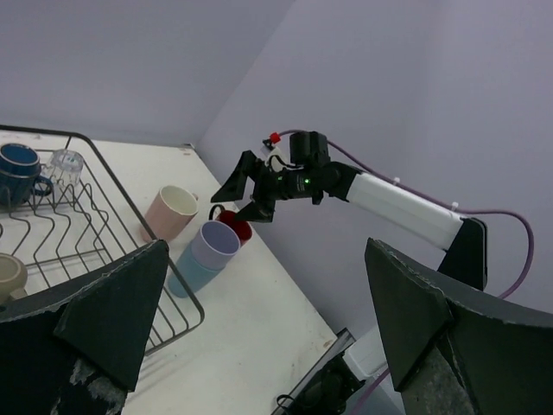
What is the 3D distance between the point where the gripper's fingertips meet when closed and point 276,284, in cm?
72.8

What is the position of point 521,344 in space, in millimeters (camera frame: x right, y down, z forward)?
(36, 20, 51)

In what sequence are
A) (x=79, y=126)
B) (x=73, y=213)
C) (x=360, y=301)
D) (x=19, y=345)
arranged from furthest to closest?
1. (x=360, y=301)
2. (x=79, y=126)
3. (x=73, y=213)
4. (x=19, y=345)

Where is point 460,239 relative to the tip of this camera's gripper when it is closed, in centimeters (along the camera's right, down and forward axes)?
(25.8, 1.6, 31.8)

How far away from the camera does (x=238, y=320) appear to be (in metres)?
0.688

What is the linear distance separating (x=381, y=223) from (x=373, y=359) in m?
0.373

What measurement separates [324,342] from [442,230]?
0.460 meters

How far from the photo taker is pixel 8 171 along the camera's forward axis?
47.4 cm

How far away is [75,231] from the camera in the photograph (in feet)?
1.915

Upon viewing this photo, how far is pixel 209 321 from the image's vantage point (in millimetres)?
638

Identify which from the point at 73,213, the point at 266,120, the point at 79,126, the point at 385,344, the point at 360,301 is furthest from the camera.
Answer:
the point at 266,120

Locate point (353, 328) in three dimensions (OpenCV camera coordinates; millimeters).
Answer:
(193, 316, 902)

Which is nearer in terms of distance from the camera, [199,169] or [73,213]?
[73,213]

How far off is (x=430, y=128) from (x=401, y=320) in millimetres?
764

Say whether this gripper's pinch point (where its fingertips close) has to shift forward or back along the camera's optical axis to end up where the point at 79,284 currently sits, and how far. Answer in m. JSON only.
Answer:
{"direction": "back", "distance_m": 0.049}

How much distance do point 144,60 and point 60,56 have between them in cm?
16.9

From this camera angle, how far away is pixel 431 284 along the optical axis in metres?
0.088

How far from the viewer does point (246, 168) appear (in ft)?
2.174

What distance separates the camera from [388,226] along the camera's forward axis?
2.741 feet

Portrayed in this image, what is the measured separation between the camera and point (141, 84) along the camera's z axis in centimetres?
78.8

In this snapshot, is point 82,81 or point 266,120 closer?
point 82,81

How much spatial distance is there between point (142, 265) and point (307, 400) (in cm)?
58.1

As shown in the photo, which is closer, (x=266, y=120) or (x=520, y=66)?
(x=520, y=66)

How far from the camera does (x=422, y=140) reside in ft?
2.556

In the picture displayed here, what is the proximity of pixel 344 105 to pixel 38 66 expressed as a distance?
2.164ft

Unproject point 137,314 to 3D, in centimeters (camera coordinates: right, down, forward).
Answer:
(-5.4, 3.9, 12.5)

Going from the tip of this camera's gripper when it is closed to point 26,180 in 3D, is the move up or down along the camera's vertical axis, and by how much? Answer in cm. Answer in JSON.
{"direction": "up", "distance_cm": 6.9}
